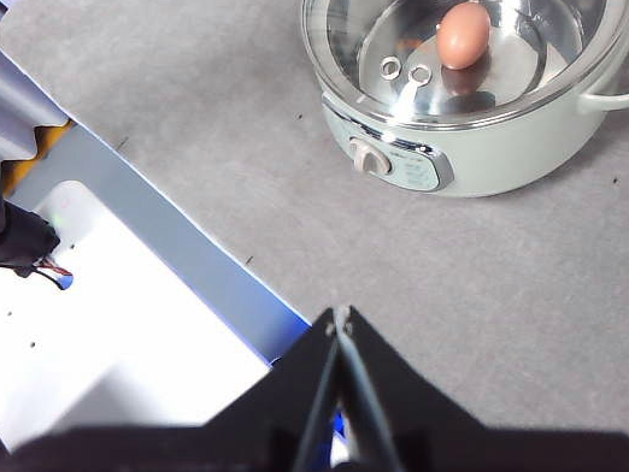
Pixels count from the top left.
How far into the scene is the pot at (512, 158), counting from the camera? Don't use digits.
thirty-nine centimetres
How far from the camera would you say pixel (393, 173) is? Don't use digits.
forty-three centimetres
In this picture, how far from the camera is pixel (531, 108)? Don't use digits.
thirty-four centimetres
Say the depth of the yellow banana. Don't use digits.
not in this picture
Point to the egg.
(464, 36)
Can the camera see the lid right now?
yes
